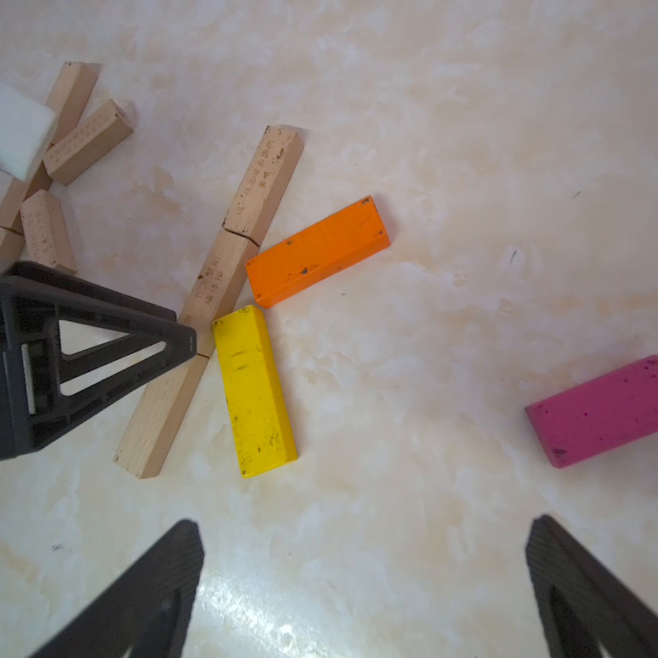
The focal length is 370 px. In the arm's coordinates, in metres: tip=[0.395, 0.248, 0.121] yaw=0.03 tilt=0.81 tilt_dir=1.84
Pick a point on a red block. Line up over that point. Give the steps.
Red block: at (627, 405)
Where the gripper would land: (407, 499)
Gap right in the picture ≈ 0.103 m
Gap up in the picture ≈ 0.041 m
Picture right, in the arm's axes = (cos(yaw), sin(yaw)) = (cos(0.03), sin(0.03)) = (1.000, 0.030)
Picture up, in the arm's axes = (-sin(yaw), cos(yaw)) = (-0.030, 1.000)
Move = gap right · picture right + gap up · picture up = 0.103 · (1.000, 0.030) + 0.041 · (-0.030, 1.000) = (0.102, 0.044) m
Goal = tip + move = (0.395, 0.248) + (0.102, 0.044) = (0.497, 0.292) m
Distance to move = √(0.102² + 0.044²) = 0.111 m
Lined up to begin with (within 0.02 m)? 0.111 ≥ 0.02, so no
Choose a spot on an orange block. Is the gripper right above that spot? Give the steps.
Orange block: at (345, 238)
Where the gripper would land: (407, 499)
Gap right in the picture ≈ -0.029 m
Gap up in the picture ≈ 0.136 m
Picture right, in the arm's axes = (cos(yaw), sin(yaw)) = (cos(0.03), sin(0.03)) = (1.000, 0.030)
Picture up, in the arm's axes = (-sin(yaw), cos(yaw)) = (-0.030, 1.000)
Move = gap right · picture right + gap up · picture up = -0.029 · (1.000, 0.030) + 0.136 · (-0.030, 1.000) = (-0.033, 0.135) m
Goal = tip + move = (0.395, 0.248) + (-0.033, 0.135) = (0.362, 0.383) m
Distance to move = √((-0.033)² + 0.135²) = 0.139 m
Lined up (within 0.02 m)? 0.139 ≥ 0.02, so no
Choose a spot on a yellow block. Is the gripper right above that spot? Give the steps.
Yellow block: at (261, 428)
Where the gripper would land: (407, 499)
Gap right in the picture ≈ -0.078 m
Gap up in the picture ≈ 0.034 m
Picture right, in the arm's axes = (cos(yaw), sin(yaw)) = (cos(0.03), sin(0.03)) = (1.000, 0.030)
Picture up, in the arm's axes = (-sin(yaw), cos(yaw)) = (-0.030, 1.000)
Move = gap right · picture right + gap up · picture up = -0.078 · (1.000, 0.030) + 0.034 · (-0.030, 1.000) = (-0.079, 0.032) m
Goal = tip + move = (0.395, 0.248) + (-0.079, 0.032) = (0.316, 0.280) m
Distance to move = √((-0.079)² + 0.032²) = 0.085 m
Lined up (within 0.02 m)? 0.085 ≥ 0.02, so no
